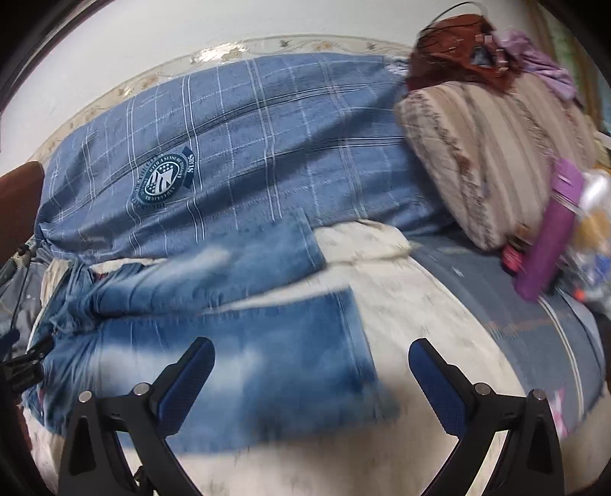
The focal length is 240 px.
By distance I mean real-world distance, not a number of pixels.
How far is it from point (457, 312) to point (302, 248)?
22.6cm

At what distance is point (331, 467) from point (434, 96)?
1.578 ft

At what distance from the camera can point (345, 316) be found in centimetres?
22.0

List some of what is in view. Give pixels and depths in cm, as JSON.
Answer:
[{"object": "cream cover", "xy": [419, 312], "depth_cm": 24.5}, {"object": "round emblem", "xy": [160, 181], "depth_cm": 38.7}, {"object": "jeans", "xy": [237, 343], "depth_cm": 21.4}, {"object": "striped beige pillow", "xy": [488, 153], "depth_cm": 25.3}]

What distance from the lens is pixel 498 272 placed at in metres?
0.298

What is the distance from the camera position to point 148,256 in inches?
15.83

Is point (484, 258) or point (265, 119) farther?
point (265, 119)

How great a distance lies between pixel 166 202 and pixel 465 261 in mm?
556

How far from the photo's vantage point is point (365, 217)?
427 millimetres

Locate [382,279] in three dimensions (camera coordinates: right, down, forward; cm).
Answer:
(9.5, 1.2, 29.7)

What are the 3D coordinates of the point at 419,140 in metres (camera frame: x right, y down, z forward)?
(0.193, -0.228, 0.338)

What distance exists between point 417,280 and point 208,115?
1.641ft

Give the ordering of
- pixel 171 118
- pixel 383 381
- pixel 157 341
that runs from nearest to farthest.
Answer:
pixel 383 381 < pixel 157 341 < pixel 171 118

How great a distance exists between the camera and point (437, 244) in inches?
15.33

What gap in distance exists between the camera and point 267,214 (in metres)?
0.417

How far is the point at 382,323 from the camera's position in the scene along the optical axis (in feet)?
0.771

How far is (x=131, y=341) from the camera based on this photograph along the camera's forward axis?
0.230 meters

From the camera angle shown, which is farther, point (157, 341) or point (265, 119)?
point (265, 119)
